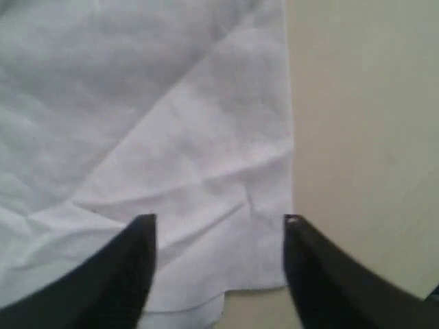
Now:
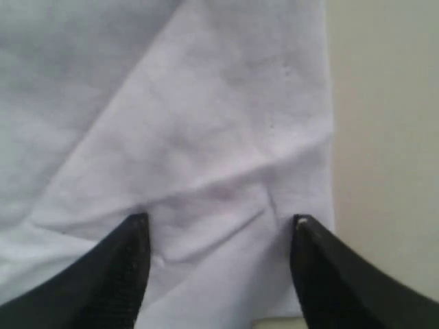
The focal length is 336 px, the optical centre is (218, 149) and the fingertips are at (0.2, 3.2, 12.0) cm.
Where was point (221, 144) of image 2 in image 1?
[216, 152]
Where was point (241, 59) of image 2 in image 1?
[233, 95]
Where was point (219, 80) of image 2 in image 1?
[217, 109]
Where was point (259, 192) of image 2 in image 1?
[240, 189]
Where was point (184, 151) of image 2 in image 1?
[190, 156]
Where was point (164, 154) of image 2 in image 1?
[176, 157]
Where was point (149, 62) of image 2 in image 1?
[173, 94]
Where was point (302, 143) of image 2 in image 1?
[272, 155]
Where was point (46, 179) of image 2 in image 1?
[87, 170]
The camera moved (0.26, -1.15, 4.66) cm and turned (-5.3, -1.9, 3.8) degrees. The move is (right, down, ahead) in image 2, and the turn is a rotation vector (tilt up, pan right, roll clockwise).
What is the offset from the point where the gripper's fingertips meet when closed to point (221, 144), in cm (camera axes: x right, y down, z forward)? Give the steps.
Match in image 1: (216, 152)
Lens distortion: small
With the camera's turn undone = (216, 152) rotated by (5.3, 1.9, -3.8) degrees = (226, 121)
Parallax in y = 121 - 144 = -23 px
Pixels from centre = 121 - 149 = -28 px
Depth = (focal length · move down - pixels from centre · move ahead) / parallax = (336 · (-1.15) - (-28) · 4.66) / (-23) = (-386.4 - (-130.48)) / (-23) = -255.92 / (-23) = 11.1 cm
Right of the camera = (x - centre x) · depth / focal length = (221 - 218) · 11.1 / 336 = 0.1 cm
Down from the camera = (y - centre y) · depth / focal length = (144 - 149) · 11.1 / 336 = -0.2 cm
From the fingertips = (right, down, depth) - fingertips = (0.1, -0.2, 11.1) - (0.2, 3.2, 12.0) = (-0.1, -3.4, -0.9) cm
Would closing now pinch that exact spot? no
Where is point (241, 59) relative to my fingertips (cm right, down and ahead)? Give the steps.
Match in image 1: (233, 95)
Lens distortion: small
With the camera's turn undone = (233, 95) rotated by (5.3, 1.9, -3.8) degrees = (240, 61)
Parallax in y = 61 - 59 = 2 px, too small to triangulate
Depth by eye ≈ 10.3 cm
Right of the camera = (x - centre x) · depth / focal length = (241 - 218) · 10.3 / 336 = 0.7 cm
Down from the camera = (y - centre y) · depth / focal length = (59 - 149) · 10.3 / 336 = -2.8 cm
From the fingertips = (right, down, depth) - fingertips = (0.7, -2.8, 10.3) - (0.2, 3.2, 12.0) = (0.5, -6.0, -1.7) cm
Would closing now pinch that exact spot? no
